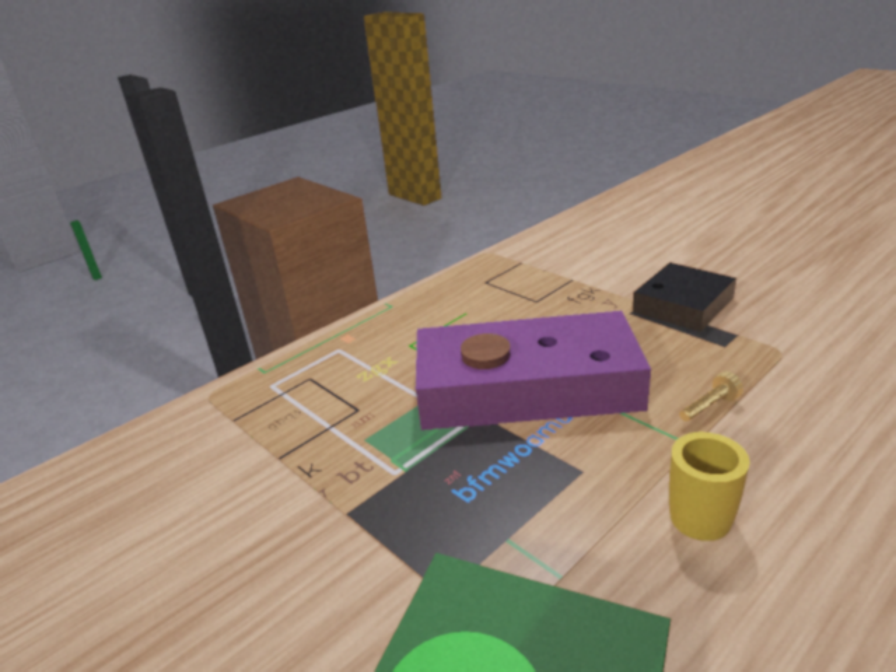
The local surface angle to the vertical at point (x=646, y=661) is 90 degrees.
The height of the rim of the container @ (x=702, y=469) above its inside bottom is 3.7 centimeters.
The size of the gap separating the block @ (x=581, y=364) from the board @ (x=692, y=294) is 5.5 centimeters.
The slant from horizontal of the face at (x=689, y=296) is 0 degrees.
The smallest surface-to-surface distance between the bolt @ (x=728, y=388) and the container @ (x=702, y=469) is 5.5 centimeters.
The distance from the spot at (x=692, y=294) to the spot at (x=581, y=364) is 15.3 centimeters.
